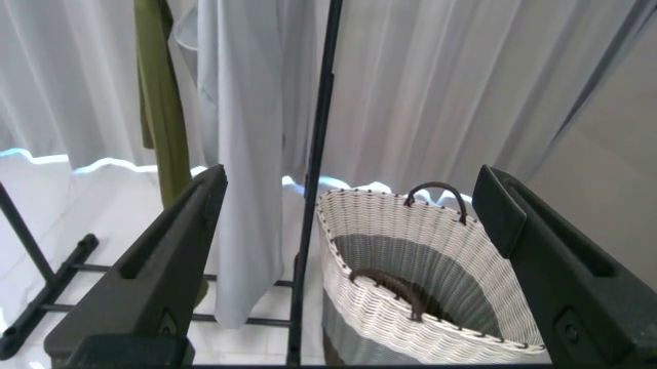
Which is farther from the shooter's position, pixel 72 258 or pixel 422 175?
pixel 422 175

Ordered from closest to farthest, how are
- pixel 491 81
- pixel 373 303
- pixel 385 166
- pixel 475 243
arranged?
1. pixel 373 303
2. pixel 475 243
3. pixel 491 81
4. pixel 385 166

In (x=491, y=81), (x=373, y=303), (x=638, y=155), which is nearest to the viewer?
(x=373, y=303)

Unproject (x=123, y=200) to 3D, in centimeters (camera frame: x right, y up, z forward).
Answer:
(-81.9, -6.1, 133.0)

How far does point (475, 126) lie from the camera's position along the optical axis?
1405 millimetres

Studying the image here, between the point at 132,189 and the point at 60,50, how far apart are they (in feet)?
1.875

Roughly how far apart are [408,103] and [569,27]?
2.050 ft

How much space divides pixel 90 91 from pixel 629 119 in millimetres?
1918

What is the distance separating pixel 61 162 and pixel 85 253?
59.5cm

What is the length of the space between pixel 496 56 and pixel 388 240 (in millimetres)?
825

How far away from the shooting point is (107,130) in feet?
4.651

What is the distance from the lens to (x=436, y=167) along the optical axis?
5.010 feet

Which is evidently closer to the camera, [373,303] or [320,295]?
[373,303]

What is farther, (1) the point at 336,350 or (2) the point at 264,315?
(2) the point at 264,315

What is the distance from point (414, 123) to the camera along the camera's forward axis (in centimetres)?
136.5

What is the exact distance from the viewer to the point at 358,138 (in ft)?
4.723

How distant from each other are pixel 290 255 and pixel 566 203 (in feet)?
3.363

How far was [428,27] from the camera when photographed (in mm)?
1153

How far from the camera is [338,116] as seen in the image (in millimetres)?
1372

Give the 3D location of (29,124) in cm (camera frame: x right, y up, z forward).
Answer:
(-125.9, 25.9, 138.2)

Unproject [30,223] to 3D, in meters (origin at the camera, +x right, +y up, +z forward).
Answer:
(-1.055, -0.138, 1.163)

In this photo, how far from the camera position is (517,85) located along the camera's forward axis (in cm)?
130.1

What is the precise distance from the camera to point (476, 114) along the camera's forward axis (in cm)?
136.2
